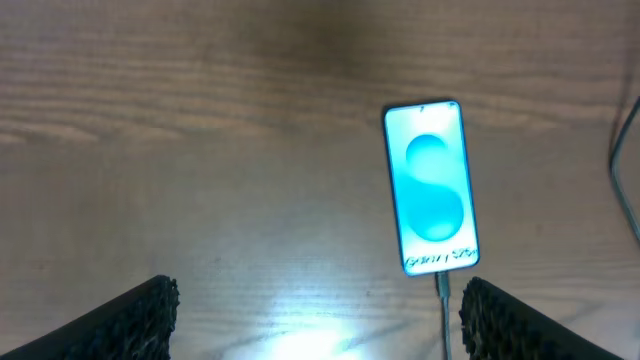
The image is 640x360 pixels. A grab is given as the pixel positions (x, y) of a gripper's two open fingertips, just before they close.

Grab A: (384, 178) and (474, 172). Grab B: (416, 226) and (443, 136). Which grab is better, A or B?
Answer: A

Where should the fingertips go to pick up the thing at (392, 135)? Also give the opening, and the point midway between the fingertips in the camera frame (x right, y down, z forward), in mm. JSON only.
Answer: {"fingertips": [[384, 189], [474, 173]], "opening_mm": 90, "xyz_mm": [102, 0, 309]}

